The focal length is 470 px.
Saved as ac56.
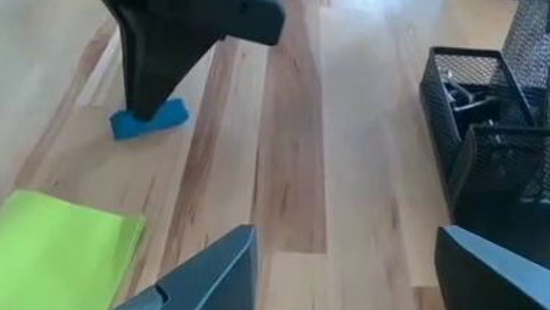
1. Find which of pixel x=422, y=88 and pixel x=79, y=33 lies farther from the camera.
Pixel x=79, y=33
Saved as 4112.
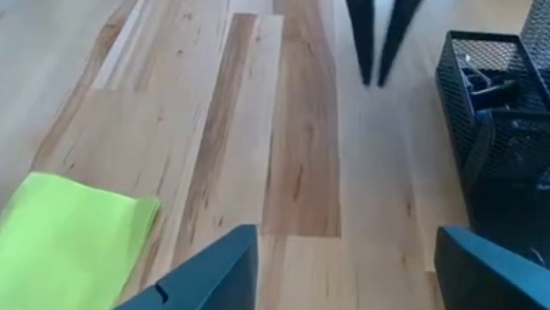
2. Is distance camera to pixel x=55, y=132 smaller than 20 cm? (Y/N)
N
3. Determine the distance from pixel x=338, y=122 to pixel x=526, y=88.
About 12.6 cm
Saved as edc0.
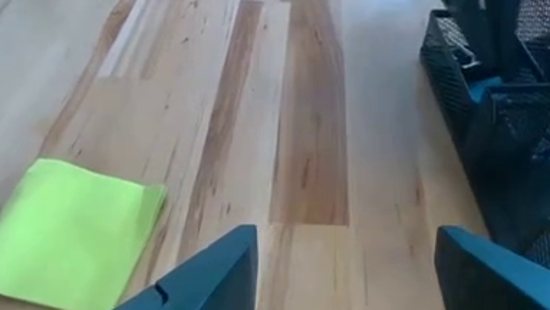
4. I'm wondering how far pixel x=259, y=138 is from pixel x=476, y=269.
About 21.4 cm
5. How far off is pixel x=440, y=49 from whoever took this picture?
About 31.7 cm
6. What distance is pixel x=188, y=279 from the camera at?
About 7.6 cm
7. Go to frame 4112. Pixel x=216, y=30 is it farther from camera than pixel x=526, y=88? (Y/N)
Y
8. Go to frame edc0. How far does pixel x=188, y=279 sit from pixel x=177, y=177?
About 19.8 cm
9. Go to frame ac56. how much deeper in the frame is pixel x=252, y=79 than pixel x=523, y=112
About 7.4 cm
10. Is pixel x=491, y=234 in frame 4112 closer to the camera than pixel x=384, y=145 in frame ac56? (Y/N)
Y
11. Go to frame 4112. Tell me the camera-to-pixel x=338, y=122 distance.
About 31.1 cm
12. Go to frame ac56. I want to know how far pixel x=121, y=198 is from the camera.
About 27.5 cm
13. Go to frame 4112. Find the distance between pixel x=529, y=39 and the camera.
About 30.4 cm
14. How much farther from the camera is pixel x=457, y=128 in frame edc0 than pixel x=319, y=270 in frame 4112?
5.1 cm
